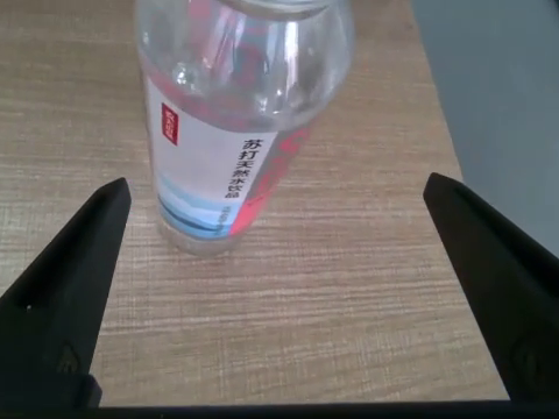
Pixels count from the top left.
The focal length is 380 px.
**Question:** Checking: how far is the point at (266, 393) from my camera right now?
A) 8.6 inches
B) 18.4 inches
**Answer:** A)

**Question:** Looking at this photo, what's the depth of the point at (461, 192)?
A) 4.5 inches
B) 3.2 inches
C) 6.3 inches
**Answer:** A)

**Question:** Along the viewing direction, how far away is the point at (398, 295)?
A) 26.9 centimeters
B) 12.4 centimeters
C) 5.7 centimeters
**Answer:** A)

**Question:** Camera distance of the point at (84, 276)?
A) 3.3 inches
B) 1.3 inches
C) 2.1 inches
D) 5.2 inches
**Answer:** A)

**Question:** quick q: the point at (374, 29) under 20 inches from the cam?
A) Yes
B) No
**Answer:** A)

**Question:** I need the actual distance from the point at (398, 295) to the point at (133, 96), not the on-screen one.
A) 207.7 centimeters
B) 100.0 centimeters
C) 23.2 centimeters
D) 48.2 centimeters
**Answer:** C)

